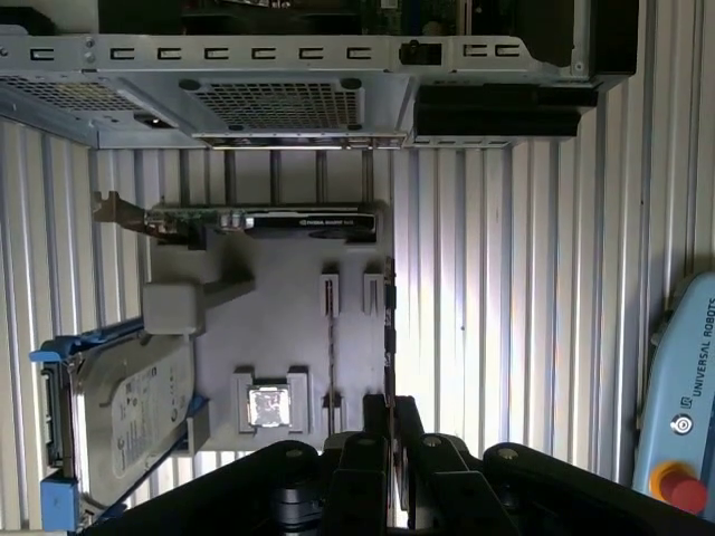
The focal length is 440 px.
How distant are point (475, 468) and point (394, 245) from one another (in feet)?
0.917

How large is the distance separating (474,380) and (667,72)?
12.14 inches

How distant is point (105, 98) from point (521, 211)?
1.055ft

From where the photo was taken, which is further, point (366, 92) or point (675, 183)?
point (675, 183)

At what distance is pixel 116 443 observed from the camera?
266mm

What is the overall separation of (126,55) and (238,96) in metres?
0.056

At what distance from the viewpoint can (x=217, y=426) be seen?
0.385m

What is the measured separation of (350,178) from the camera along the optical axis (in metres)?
0.373

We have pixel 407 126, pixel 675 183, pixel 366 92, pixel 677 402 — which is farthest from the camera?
pixel 675 183

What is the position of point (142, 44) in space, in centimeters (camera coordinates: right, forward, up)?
(-10.0, 20.3, 10.6)

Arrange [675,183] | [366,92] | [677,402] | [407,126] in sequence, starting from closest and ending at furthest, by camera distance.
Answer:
[366,92]
[407,126]
[677,402]
[675,183]

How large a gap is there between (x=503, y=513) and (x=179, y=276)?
34.7 centimetres

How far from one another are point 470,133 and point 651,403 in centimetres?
28.2

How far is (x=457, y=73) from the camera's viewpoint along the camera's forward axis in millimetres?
205

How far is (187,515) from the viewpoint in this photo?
84 millimetres

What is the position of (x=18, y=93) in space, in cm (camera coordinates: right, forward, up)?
(-20.9, 26.8, 11.0)

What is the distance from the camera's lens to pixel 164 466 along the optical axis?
1.298ft

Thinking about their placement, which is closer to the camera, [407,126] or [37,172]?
[407,126]

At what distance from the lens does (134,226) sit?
280 mm

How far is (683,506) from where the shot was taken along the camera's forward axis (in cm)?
33.9

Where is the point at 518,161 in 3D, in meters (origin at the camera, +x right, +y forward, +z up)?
(0.136, 0.372, 0.094)

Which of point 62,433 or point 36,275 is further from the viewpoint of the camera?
point 36,275

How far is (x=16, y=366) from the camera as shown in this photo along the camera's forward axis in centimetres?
38.8
